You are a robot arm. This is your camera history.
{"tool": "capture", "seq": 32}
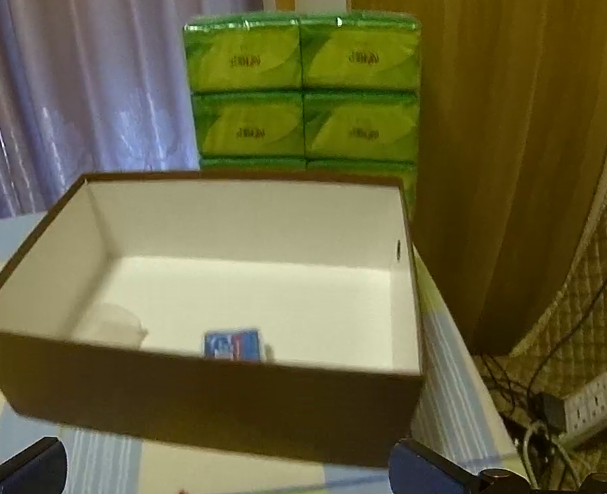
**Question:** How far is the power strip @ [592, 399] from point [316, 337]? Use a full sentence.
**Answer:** The distance separating the power strip @ [592, 399] and point [316, 337] is roughly 50.8 cm.

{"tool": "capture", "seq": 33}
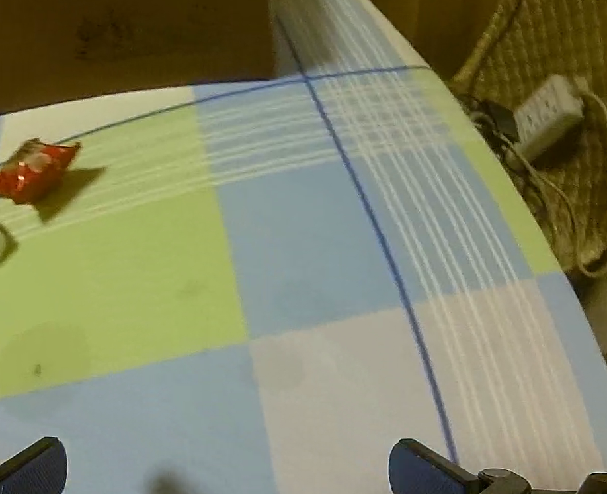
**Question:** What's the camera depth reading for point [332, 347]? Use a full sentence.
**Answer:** Measured from the camera, point [332, 347] is 22.4 cm away.

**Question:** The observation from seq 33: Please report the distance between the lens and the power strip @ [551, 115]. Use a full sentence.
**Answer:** The estimated depth of the power strip @ [551, 115] from the camera is 62.2 cm.

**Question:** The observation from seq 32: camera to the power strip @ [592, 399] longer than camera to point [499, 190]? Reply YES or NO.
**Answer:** NO

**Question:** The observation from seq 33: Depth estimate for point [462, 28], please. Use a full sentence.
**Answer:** Point [462, 28] lies at roughly 88.6 cm from the camera.

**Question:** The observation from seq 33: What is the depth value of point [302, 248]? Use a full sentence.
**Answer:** The depth of point [302, 248] is 25.3 cm.

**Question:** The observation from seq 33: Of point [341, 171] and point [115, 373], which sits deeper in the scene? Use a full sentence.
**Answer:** Checking point [341, 171] against point [115, 373], the farther from the camera turns out to be point [341, 171].

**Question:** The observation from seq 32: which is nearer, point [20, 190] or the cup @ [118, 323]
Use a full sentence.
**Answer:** Checking point [20, 190] against the cup @ [118, 323], the one with less depth is the cup @ [118, 323].

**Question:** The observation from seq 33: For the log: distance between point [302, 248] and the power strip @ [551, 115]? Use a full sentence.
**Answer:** The distance of point [302, 248] from the power strip @ [551, 115] is about 54.7 cm.

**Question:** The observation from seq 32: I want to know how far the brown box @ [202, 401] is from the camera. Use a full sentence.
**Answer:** Measured from the camera, the brown box @ [202, 401] is 32.3 cm away.

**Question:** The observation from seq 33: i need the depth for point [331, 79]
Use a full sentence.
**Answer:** The distance from the camera to point [331, 79] is 32.6 cm.

